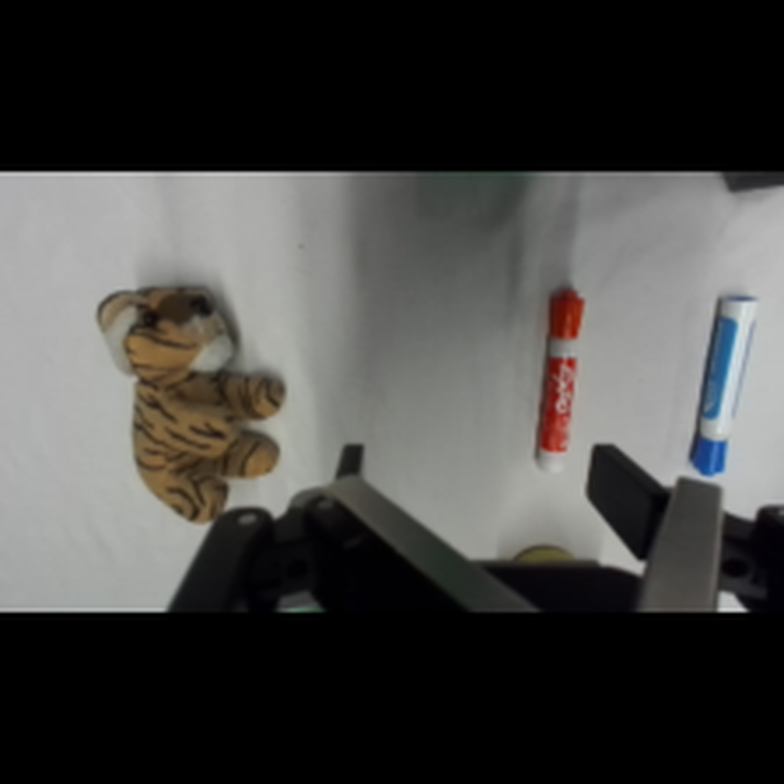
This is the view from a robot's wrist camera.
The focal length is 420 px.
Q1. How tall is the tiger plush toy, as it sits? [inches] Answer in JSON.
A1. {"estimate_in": 2.9}

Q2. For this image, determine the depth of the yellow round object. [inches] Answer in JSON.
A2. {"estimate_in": 13.4}

